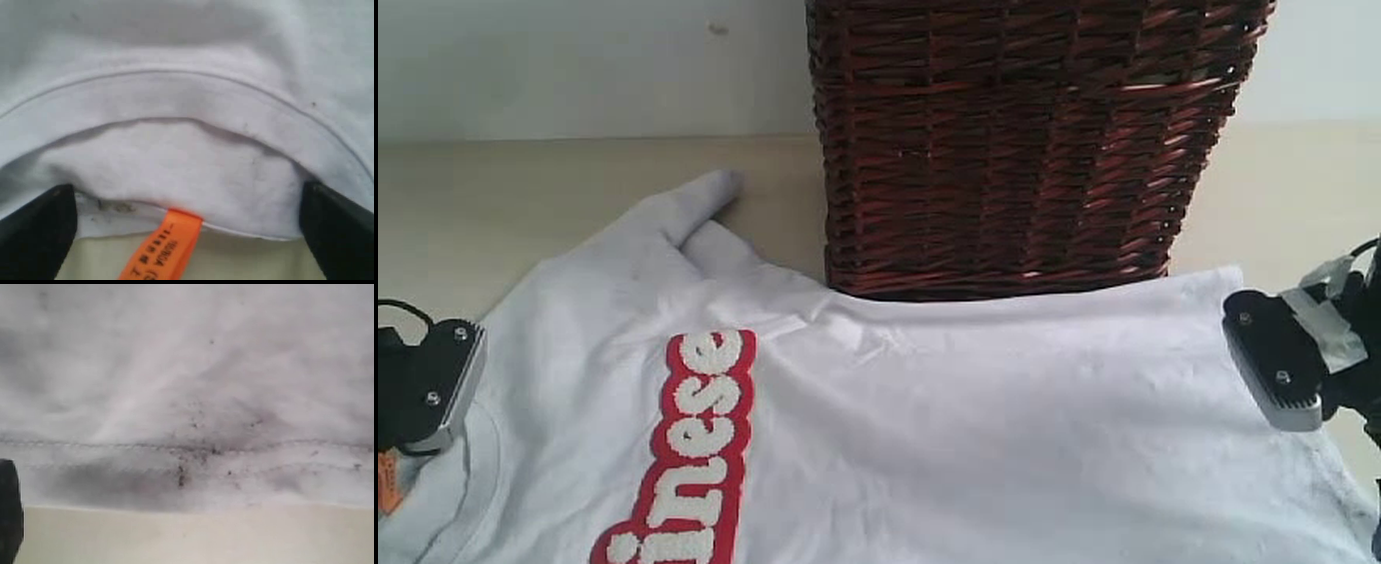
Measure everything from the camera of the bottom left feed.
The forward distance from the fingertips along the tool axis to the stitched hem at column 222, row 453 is 0.021m.
